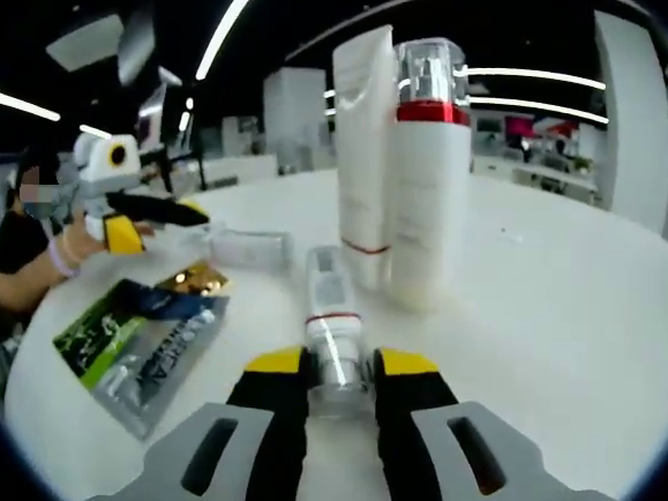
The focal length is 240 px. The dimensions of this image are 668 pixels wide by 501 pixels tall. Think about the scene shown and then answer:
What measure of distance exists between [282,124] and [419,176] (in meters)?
4.265

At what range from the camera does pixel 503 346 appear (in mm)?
119

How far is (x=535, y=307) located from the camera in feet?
0.476

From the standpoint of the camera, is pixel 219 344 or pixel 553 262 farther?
pixel 553 262

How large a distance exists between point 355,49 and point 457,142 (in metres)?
0.096

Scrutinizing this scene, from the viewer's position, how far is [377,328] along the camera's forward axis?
151 mm

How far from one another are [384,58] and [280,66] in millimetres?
4731

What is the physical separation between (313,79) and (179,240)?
450.8 centimetres

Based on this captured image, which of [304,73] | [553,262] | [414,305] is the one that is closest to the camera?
[414,305]

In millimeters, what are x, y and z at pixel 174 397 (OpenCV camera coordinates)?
(-86, 79, 93)

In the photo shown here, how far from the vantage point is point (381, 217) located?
0.157 m

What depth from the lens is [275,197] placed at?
0.516 metres

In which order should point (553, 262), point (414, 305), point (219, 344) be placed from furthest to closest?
point (553, 262) > point (414, 305) > point (219, 344)

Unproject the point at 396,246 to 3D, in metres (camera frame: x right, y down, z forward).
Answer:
(0.039, -0.002, 0.150)

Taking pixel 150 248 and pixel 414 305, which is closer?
pixel 414 305

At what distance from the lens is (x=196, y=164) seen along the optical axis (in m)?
1.658

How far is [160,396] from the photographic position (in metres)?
0.090

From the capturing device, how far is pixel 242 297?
18.5cm

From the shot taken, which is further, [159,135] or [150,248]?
[159,135]

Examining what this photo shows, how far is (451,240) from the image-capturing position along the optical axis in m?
0.129

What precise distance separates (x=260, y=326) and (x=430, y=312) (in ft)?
0.390

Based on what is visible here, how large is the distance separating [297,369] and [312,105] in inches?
177.87

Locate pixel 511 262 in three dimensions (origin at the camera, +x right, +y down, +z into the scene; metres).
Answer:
(0.194, 0.015, 0.217)
